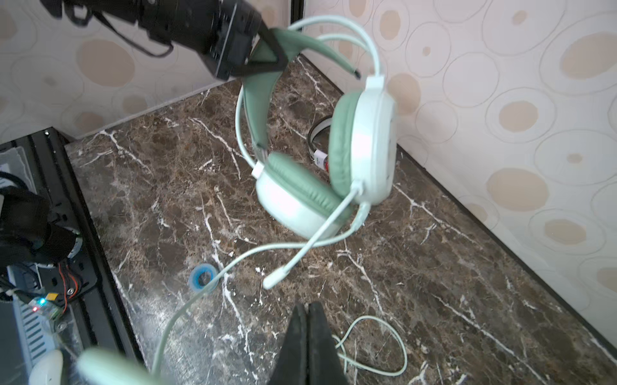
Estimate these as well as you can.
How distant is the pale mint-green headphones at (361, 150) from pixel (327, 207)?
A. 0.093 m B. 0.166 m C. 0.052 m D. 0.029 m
C
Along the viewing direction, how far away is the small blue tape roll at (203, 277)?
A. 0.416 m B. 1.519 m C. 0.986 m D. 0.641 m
A
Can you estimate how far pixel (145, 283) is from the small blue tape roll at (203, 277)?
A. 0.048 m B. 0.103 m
B
